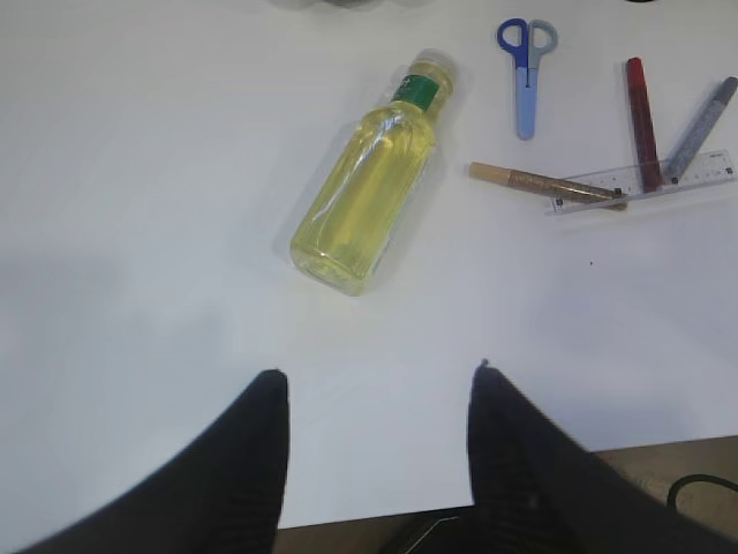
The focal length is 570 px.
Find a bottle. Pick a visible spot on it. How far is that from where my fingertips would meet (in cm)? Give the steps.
Where the fingertips would meet: at (380, 408), depth ≈ 12.0 cm
Bottle: at (341, 237), depth ≈ 38.7 cm
Ahead = object depth - fingertip depth = 38.7 - 12.0 = 26.7 cm
Right of the fingertips ≈ -2.1 cm
Down from the fingertips ≈ -4.6 cm
Straight-line distance = sqrt(ahead^2 + right^2 + down^2) = sqrt(26.7^2 + (-2.1)^2 + (-4.6)^2) = 27.2 cm
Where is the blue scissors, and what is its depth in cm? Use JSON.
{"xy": [526, 54], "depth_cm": 50.7}
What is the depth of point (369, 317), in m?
0.429
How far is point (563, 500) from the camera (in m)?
0.072
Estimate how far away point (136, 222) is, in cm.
44.5
